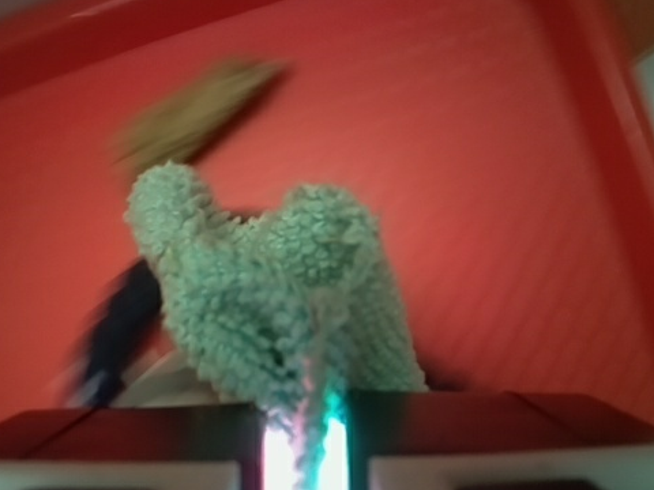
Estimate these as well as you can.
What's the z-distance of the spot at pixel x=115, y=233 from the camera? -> 15.2 cm
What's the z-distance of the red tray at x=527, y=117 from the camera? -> 16.5 cm
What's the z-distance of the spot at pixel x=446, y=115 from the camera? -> 16.3 cm
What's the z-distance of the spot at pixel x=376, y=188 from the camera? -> 15.9 cm
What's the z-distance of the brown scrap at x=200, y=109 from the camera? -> 15.3 cm
